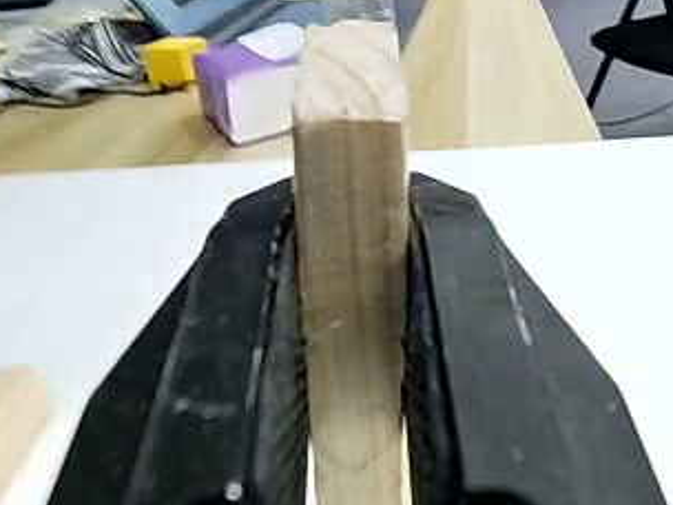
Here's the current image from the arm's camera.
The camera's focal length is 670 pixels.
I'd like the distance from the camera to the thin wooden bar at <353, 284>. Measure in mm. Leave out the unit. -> 81
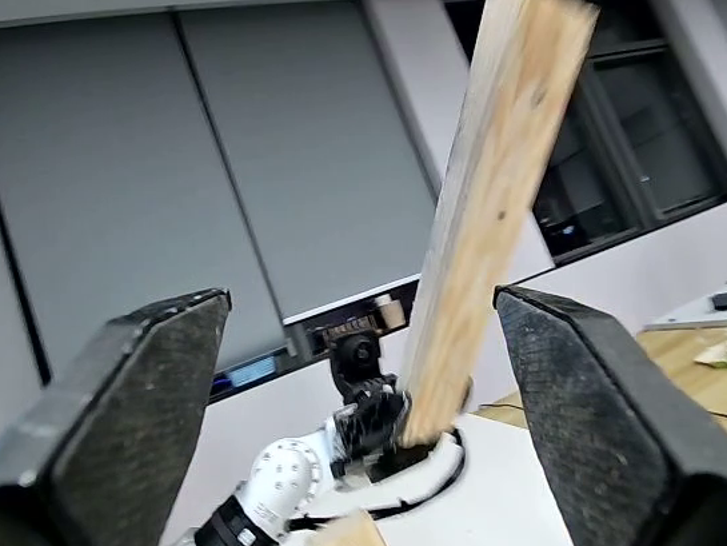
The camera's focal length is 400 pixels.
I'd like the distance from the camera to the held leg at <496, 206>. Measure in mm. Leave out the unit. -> 182
